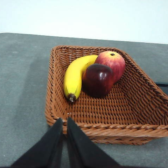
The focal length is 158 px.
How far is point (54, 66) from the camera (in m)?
0.323
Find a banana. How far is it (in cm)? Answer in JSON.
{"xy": [74, 75], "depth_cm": 32.6}
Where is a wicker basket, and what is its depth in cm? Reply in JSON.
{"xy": [55, 88], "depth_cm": 26.7}
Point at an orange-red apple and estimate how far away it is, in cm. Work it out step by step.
Pixel: (112, 63)
Endpoints: (101, 52), (122, 75)
Span in pixels = sqrt((122 - 101)^2 + (75 - 52)^2) = 31 px
True span ≈ 6.8 cm
Depth = focal length * true span / span in pixels = 158 * 6.8 / 31 = 34.7 cm
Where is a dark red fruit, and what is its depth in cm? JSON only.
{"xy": [98, 79], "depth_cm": 30.4}
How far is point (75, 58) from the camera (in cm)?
43.5
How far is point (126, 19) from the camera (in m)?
0.672
